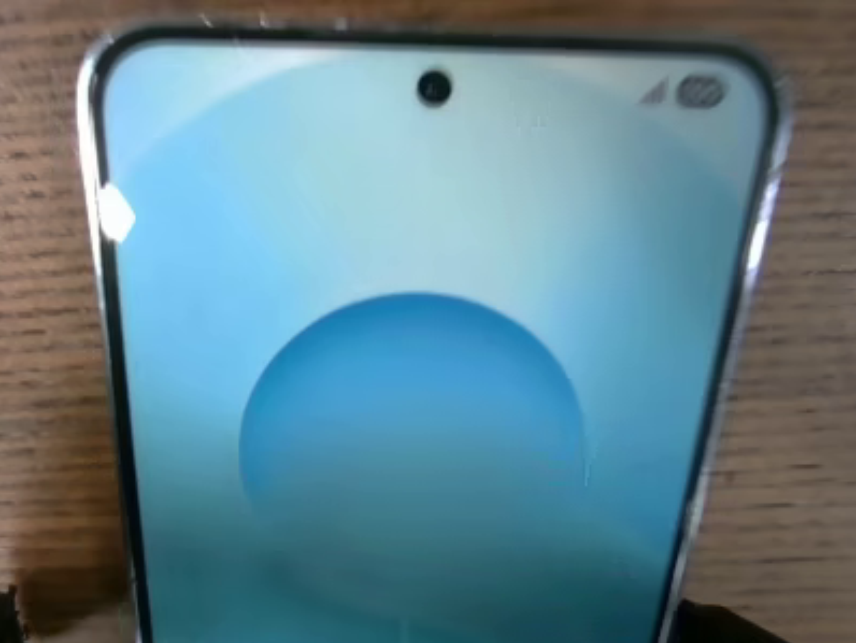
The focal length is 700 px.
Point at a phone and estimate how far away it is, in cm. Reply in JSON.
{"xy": [429, 224], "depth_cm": 7.5}
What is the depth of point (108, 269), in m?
0.077
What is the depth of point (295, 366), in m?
0.080
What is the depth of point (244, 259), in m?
0.076
